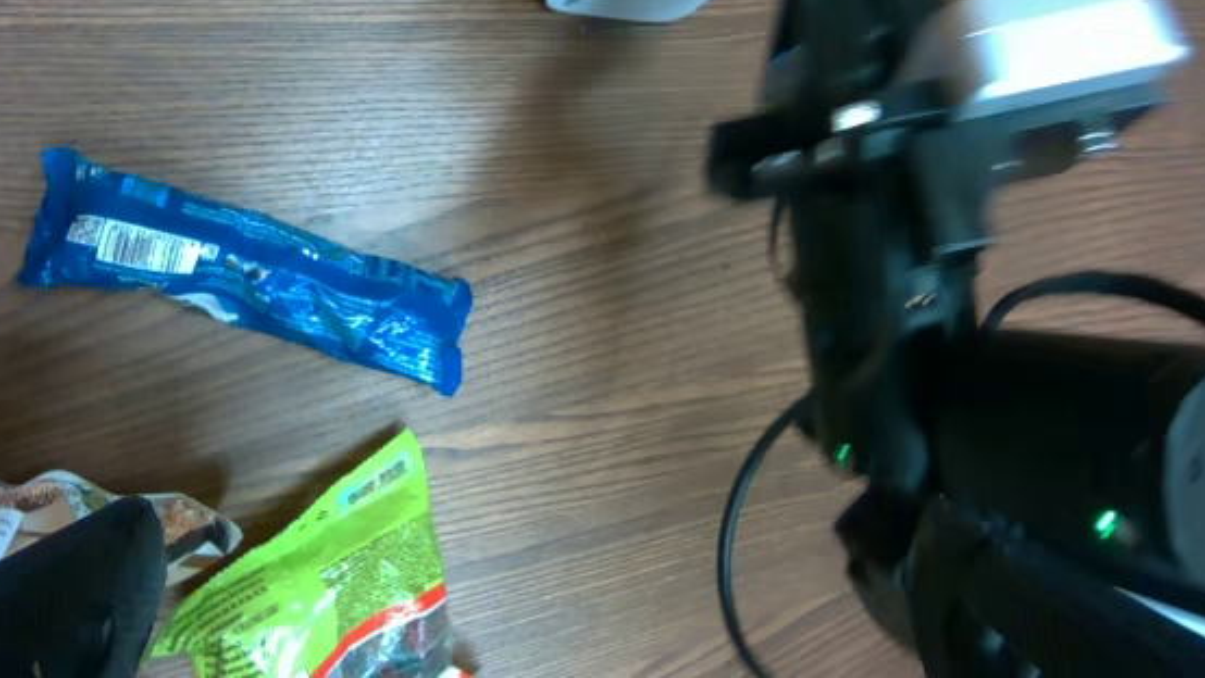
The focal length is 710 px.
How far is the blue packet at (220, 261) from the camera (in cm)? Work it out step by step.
Real size ≈ 18.7 cm
Endpoints: (38, 214), (463, 324)
Apparent size = √((463 − 38)² + (324 − 214)²) = 439 px
Distance = focal length × real size / apparent size = 710 × 18.7 / 439 = 30.2 cm
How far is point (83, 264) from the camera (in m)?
0.283
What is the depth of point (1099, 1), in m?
0.150
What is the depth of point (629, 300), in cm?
40.8
